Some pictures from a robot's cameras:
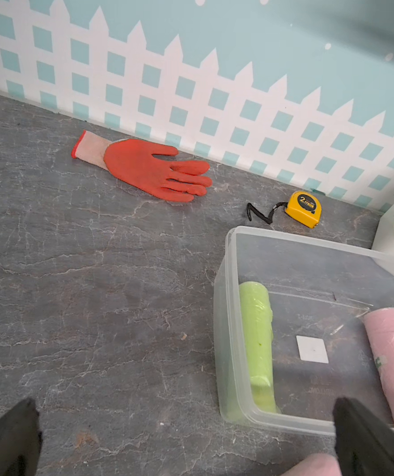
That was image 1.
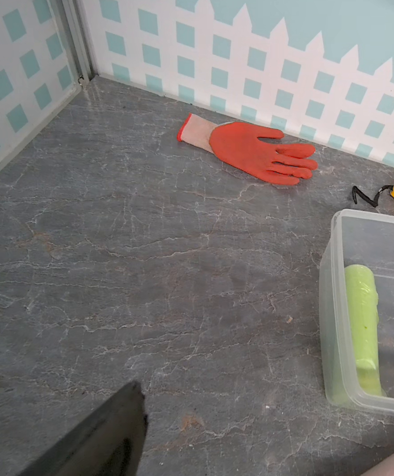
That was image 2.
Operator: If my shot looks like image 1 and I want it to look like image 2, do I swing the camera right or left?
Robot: left
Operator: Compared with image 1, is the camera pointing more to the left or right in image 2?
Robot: left
